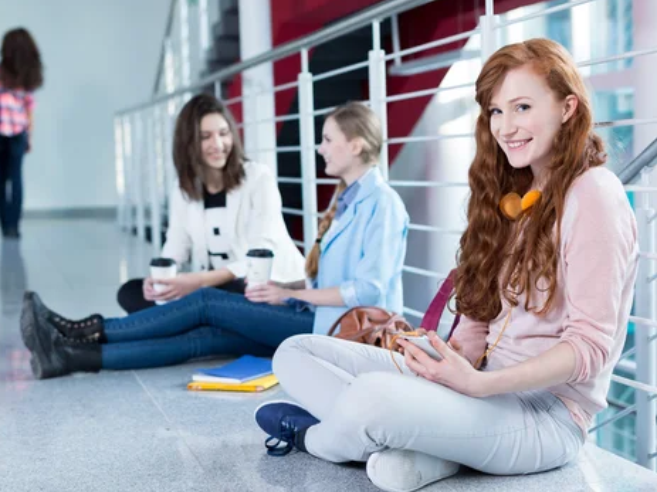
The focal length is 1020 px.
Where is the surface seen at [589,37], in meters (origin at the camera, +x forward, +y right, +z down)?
(5.84, 1.49, -1.19)

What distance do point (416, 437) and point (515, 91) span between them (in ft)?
1.87

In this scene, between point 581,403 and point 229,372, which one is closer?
point 581,403

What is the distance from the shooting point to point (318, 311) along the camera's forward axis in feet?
8.36

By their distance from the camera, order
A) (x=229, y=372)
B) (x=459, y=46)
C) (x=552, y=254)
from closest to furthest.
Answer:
(x=552, y=254) < (x=229, y=372) < (x=459, y=46)

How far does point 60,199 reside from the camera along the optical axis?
382 inches

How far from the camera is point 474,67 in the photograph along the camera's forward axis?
510 centimetres

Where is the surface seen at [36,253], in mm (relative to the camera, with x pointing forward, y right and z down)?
(6236, -1799, 44)

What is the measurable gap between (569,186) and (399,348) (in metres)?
0.55

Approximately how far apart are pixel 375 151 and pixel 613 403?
0.92 meters

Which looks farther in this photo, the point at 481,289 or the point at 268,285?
the point at 268,285

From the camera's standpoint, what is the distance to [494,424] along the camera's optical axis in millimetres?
1627

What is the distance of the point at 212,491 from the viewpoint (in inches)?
68.5

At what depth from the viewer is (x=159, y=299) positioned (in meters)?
2.87

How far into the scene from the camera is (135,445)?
2.04 metres

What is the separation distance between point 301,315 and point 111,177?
748 centimetres

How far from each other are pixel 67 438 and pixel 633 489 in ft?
3.70

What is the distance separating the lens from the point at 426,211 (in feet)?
17.5

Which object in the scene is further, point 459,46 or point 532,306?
point 459,46

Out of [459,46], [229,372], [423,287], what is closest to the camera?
[229,372]

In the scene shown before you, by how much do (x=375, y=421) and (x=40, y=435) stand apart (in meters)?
0.87

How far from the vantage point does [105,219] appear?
9.64m

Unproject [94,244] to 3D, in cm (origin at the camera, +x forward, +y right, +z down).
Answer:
(676, -156, -1)
